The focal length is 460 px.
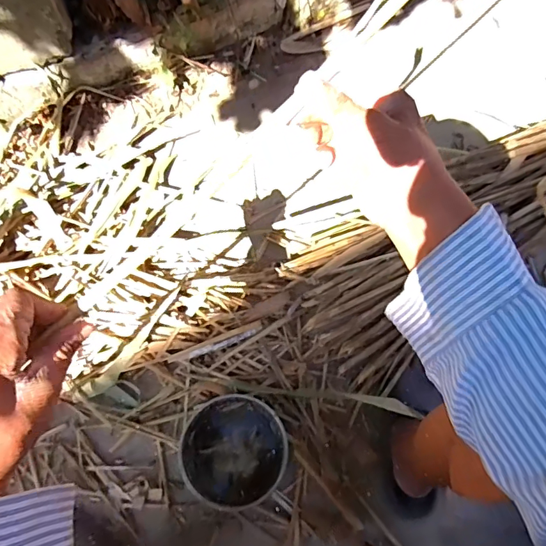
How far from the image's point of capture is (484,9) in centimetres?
113.3

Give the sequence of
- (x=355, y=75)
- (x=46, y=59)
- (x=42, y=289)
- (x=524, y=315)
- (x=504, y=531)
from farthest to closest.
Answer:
1. (x=355, y=75)
2. (x=46, y=59)
3. (x=42, y=289)
4. (x=504, y=531)
5. (x=524, y=315)

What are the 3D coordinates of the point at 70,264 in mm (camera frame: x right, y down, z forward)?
(-350, -15, 798)

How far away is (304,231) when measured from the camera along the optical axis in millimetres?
912

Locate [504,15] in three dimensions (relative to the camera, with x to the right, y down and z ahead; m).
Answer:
(0.567, -0.631, 1.133)

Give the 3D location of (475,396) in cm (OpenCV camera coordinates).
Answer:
(13.7, 8.4, 31.3)

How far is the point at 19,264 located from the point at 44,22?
432 millimetres

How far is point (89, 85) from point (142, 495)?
79.7 centimetres

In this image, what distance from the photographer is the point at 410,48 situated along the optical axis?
1078mm

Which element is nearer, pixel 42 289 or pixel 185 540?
pixel 185 540

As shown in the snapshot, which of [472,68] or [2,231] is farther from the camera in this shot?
[472,68]

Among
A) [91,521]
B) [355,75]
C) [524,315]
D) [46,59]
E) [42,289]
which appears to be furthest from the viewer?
[355,75]

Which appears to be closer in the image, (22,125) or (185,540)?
(185,540)

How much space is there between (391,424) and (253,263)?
378 mm

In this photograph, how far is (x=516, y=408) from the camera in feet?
0.98

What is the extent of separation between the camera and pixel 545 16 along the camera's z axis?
1.15m

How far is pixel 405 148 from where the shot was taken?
30.8 cm

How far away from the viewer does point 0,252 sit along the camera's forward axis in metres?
0.79

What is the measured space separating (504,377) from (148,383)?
63.3 centimetres

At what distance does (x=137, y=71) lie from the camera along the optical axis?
986 mm

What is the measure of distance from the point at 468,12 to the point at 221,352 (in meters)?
1.00

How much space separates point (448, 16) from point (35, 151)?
0.99 m

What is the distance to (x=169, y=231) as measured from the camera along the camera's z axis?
88.2 centimetres
